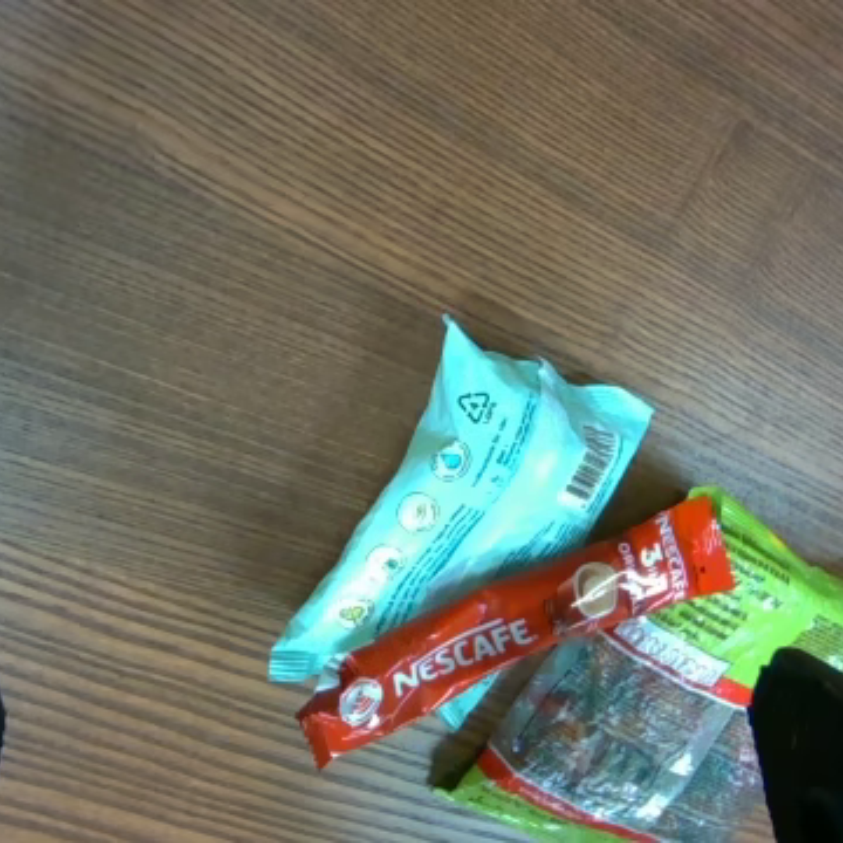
Prompt: To centre the barcode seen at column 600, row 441 in a zoomed-in view, which direction should the view window pan, left or right?
Response: right

Prompt: Which half of the frame is the worse place to drop a tool that must not touch the green packet seen at column 617, row 762, right or left?
Response: right

